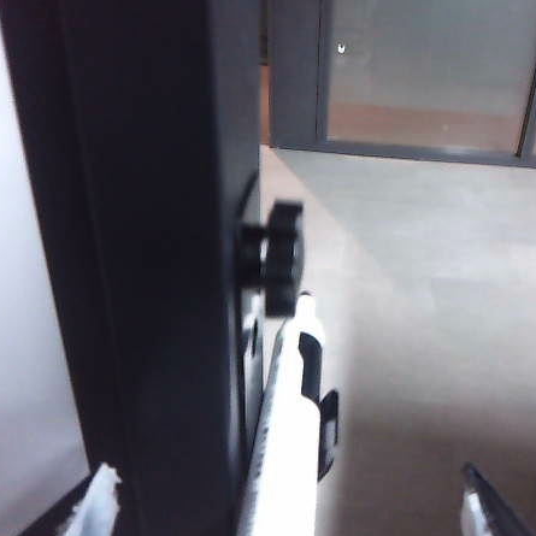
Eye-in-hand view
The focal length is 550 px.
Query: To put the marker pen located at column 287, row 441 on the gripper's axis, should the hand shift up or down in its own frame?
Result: down
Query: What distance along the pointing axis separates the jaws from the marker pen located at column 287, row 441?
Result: around 3.5 centimeters
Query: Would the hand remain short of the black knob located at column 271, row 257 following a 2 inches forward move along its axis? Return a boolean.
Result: false
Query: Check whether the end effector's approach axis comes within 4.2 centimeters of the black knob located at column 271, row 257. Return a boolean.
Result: true
